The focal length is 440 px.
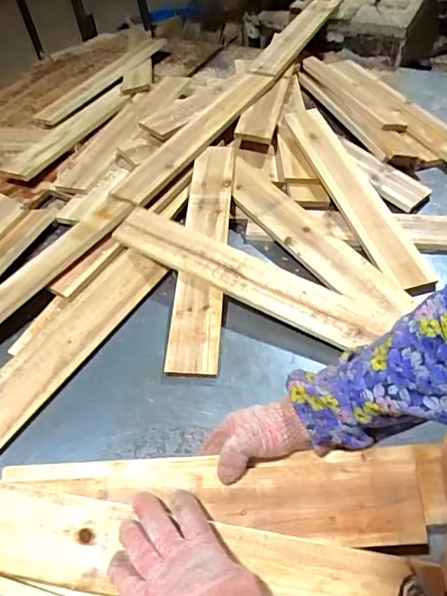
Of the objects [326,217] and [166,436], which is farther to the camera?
[326,217]

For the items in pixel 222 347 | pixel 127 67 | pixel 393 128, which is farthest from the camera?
pixel 127 67

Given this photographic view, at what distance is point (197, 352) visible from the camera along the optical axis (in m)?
0.671

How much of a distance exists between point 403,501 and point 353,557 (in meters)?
0.077

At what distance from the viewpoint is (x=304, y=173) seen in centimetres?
92.2

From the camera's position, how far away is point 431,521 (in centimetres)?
46.3

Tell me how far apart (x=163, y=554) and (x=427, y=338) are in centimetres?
30.7

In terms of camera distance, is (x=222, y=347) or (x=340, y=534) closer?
(x=340, y=534)

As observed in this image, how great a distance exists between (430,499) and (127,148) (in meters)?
0.861

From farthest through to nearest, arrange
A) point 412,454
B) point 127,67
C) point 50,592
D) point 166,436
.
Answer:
point 127,67 → point 166,436 → point 412,454 → point 50,592

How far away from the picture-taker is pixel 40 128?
1.145 meters

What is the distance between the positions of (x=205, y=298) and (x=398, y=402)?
14.64 inches

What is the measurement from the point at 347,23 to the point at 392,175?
0.591m

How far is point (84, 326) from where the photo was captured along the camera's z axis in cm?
70.0

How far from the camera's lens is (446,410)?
0.424m

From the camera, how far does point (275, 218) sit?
818 mm

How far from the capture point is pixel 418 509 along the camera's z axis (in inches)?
17.99

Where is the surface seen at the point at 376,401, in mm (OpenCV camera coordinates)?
(150, 102, 434)

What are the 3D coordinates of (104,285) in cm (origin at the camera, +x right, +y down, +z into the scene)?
(-20.0, -2.1, 74.4)

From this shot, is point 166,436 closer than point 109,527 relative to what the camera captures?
No

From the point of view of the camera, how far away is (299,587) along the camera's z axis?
0.419 metres

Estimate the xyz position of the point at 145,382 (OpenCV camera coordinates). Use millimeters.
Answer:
(-118, 127, 666)

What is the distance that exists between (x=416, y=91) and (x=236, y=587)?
116.6 cm
